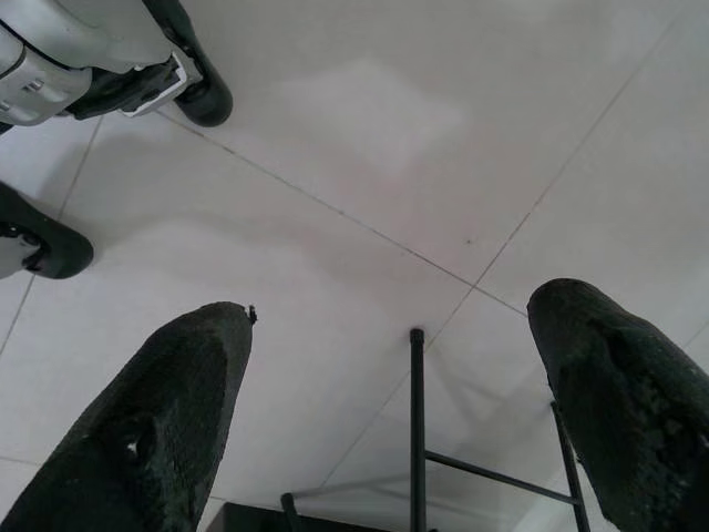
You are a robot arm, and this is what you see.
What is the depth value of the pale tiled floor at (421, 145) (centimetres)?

62.3 centimetres

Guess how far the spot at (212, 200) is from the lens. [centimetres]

58.9 centimetres

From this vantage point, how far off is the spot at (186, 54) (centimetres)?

44.1 centimetres

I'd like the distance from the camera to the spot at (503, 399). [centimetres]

89.2 centimetres

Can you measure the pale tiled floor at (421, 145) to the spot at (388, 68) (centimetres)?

11.2 centimetres

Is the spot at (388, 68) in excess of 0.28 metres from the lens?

Yep

